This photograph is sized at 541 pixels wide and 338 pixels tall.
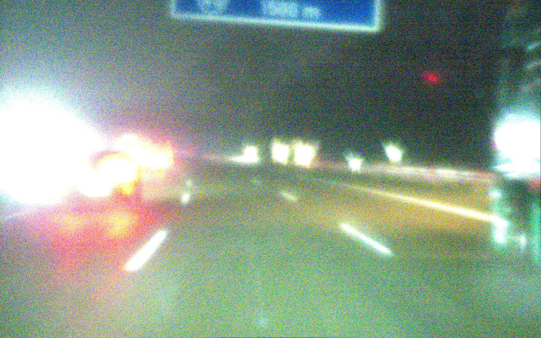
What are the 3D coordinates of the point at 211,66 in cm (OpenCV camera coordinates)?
(-178, -307, 3000)

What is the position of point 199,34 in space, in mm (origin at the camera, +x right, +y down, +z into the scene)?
(-2136, -4040, 29847)

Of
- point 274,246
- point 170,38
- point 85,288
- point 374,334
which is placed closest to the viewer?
point 374,334

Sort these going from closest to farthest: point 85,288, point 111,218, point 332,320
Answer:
point 332,320 < point 85,288 < point 111,218

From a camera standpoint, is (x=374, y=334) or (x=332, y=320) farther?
(x=332, y=320)

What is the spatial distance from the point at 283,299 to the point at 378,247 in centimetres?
609

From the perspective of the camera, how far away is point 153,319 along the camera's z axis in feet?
28.8

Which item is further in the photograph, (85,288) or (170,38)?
(170,38)

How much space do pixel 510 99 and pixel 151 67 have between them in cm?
1931

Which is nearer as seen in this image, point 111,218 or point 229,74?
point 111,218

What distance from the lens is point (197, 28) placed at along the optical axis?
2974 centimetres

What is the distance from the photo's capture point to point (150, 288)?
419 inches

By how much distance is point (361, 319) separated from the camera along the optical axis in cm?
887

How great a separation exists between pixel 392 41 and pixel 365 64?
1111mm

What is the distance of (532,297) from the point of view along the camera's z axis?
9.99 m

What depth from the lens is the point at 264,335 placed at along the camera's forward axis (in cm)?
812

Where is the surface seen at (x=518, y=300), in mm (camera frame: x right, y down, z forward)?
(2575, 1389, 9976)

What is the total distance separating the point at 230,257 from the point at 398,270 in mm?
2813

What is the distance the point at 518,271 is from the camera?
12226 millimetres

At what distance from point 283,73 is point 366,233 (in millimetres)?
12785

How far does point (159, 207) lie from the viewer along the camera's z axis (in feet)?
79.3

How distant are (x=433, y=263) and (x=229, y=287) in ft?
12.1

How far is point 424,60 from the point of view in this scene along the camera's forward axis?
30.0 metres
